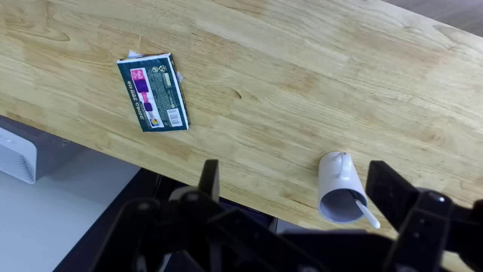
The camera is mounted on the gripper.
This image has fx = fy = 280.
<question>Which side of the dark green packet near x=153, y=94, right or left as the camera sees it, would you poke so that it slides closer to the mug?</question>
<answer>Left</answer>
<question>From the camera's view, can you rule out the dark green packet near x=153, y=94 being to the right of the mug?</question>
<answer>Yes</answer>
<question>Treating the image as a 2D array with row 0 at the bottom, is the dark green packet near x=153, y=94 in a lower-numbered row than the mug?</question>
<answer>No</answer>
